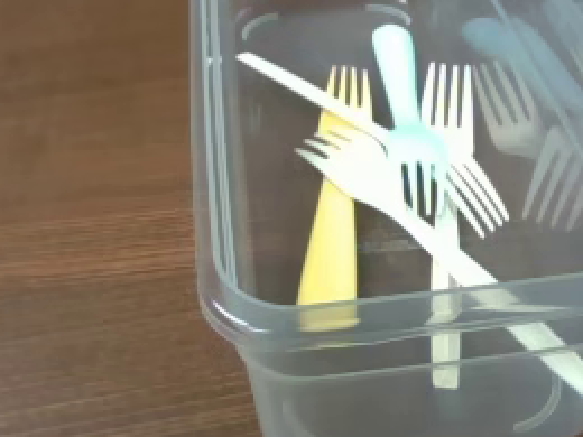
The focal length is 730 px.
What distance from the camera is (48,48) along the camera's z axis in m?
0.422

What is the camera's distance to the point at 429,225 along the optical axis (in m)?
0.305

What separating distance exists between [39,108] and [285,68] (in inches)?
5.16

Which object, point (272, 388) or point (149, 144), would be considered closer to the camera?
point (272, 388)

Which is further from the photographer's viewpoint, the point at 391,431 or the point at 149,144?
the point at 149,144

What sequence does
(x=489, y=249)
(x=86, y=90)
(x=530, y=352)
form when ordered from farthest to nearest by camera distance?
(x=86, y=90), (x=489, y=249), (x=530, y=352)

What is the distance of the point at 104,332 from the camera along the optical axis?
28.1 cm

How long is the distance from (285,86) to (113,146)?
9.5cm

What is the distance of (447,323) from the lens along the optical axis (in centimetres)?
16.8

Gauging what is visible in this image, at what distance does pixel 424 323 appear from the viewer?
0.549 ft

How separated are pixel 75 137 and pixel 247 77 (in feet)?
0.312

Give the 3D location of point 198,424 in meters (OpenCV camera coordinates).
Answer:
(-0.031, 0.070, 0.252)

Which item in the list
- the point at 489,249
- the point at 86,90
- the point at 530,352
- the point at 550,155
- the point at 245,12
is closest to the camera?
the point at 530,352

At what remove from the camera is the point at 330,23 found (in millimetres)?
425

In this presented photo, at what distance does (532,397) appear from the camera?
21.2 cm

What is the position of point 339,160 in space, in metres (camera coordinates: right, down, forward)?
(0.022, -0.026, 0.325)

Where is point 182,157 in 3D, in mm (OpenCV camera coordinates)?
(-51, -29, 348)

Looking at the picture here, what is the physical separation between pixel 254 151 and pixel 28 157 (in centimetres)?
11.0

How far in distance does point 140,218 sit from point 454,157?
14.4 cm

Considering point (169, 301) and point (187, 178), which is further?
point (187, 178)

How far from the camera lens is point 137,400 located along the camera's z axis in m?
0.260

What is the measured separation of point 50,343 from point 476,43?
0.235 meters

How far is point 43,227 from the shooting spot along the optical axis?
0.321 m
